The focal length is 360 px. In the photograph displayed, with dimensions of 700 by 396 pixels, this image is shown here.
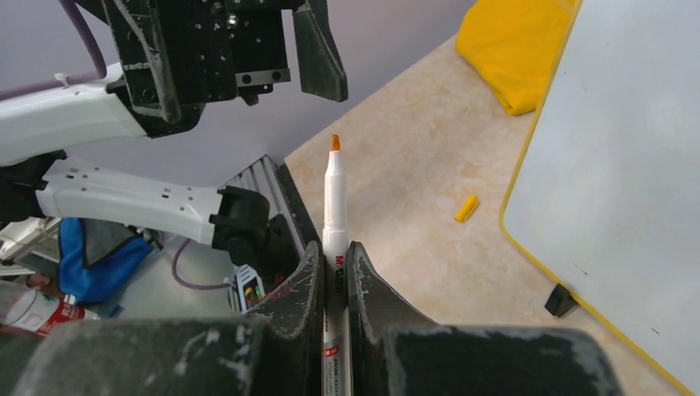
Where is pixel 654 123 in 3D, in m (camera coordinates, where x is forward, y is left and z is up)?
(0.253, -0.218, 0.055)

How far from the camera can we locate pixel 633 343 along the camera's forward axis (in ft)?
0.952

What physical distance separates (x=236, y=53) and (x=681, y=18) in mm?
290

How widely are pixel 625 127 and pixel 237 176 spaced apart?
0.709 metres

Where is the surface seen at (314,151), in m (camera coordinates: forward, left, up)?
(0.726, 0.073, 0.100)

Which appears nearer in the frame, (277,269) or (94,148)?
(277,269)

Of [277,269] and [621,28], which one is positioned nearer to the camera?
[621,28]

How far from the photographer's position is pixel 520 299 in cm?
37.7

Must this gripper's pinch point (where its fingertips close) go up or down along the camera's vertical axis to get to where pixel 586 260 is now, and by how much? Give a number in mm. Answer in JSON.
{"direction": "down", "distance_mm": 33}

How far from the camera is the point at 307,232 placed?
23.51 inches

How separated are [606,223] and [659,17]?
0.154m

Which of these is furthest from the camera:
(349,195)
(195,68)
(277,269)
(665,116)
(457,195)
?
(349,195)

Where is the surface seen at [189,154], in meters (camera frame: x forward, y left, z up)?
(0.737, 0.333, 0.095)

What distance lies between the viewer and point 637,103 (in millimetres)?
260

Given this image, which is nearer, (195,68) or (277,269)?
(195,68)

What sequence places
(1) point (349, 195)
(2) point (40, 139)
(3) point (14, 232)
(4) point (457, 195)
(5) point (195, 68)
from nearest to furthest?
(5) point (195, 68), (2) point (40, 139), (4) point (457, 195), (1) point (349, 195), (3) point (14, 232)

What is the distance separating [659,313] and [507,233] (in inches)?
6.03

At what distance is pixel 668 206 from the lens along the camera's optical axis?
0.830 feet

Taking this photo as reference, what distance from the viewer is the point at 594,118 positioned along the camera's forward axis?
291mm

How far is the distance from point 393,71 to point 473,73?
210 millimetres

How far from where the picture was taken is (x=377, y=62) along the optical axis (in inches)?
30.13

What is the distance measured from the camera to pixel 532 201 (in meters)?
0.363

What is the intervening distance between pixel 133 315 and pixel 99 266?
152 mm

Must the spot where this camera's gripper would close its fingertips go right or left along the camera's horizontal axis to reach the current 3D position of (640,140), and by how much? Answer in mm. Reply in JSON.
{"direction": "right", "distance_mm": 220}

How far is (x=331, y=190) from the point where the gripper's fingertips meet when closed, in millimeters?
29

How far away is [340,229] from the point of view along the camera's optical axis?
132mm

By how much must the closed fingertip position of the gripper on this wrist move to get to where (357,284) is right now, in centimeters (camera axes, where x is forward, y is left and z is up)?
(-5.1, -0.6, -0.3)
